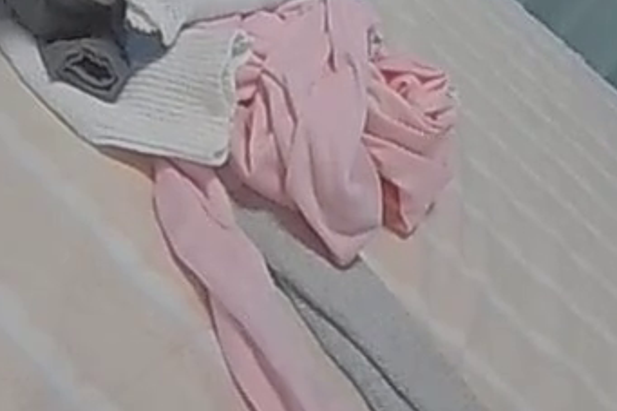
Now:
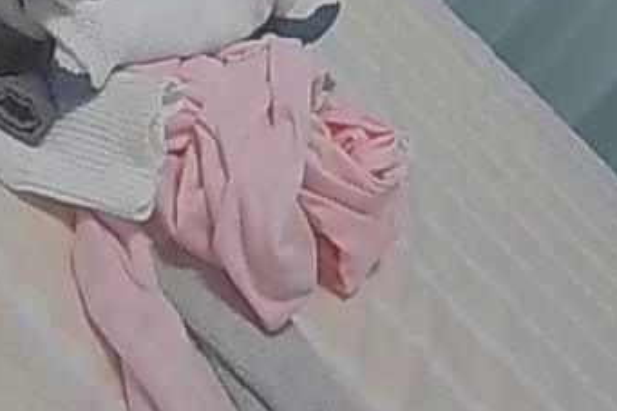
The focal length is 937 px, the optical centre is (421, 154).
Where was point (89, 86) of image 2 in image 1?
[161, 43]
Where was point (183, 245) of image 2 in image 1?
[256, 188]
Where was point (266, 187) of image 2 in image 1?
[332, 129]
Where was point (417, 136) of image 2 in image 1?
[459, 88]
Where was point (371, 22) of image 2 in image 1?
out of view
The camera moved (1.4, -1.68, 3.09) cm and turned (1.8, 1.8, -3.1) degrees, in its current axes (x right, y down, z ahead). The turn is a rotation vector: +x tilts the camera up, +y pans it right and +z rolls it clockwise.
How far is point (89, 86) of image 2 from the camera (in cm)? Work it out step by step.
In image 1: (161, 43)
Lens distortion: too large to triangulate
Depth by eye: about 44.0 cm
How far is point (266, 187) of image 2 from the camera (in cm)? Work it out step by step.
In image 1: (332, 129)
Lens distortion: small
With the camera's turn undone = (332, 129) rotated by (-1.8, -1.8, 3.1) degrees = (303, 153)
Shift in x = 303 - 266 = 37 px
Pixels from centre = 303 - 421 = -118 px
Depth = (focal length * move right - pixels from centre * move ahead) / shift = (937 * 1.4 - (-118) * 3.09) / 37 = (1311.8 - (-364.62)) / 37 = 1676.42 / 37 = 45.3 cm
